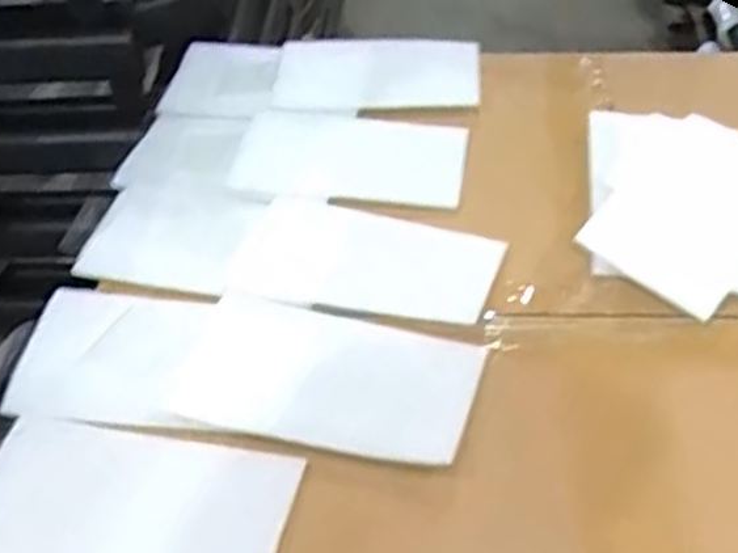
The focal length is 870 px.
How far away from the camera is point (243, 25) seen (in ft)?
2.816

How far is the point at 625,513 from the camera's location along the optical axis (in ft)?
1.220

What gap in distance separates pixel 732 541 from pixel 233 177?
1.188ft

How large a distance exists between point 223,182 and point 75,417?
0.194 metres

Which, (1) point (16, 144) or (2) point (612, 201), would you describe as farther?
(1) point (16, 144)

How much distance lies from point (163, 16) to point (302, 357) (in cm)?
38.1

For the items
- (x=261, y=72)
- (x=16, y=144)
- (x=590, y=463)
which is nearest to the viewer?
(x=590, y=463)

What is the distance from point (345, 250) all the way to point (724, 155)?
232 millimetres

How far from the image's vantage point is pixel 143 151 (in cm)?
58.1

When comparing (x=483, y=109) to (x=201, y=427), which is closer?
(x=201, y=427)

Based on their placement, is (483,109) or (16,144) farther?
(16,144)

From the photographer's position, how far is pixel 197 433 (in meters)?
0.418

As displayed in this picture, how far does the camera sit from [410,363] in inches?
17.14

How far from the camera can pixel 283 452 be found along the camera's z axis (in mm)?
407

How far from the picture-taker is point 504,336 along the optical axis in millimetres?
446

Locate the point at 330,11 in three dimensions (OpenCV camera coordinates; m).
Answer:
(-0.064, -0.450, 1.474)

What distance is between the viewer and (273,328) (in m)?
0.458

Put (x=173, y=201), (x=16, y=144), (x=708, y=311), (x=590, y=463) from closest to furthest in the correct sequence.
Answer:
1. (x=590, y=463)
2. (x=708, y=311)
3. (x=173, y=201)
4. (x=16, y=144)

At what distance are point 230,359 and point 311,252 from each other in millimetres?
89

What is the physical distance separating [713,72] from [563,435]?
376 millimetres

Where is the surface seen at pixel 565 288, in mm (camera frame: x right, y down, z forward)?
(107, 7, 469)

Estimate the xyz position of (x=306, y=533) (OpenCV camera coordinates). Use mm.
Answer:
(-27, 112, 377)

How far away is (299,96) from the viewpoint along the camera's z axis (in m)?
0.617
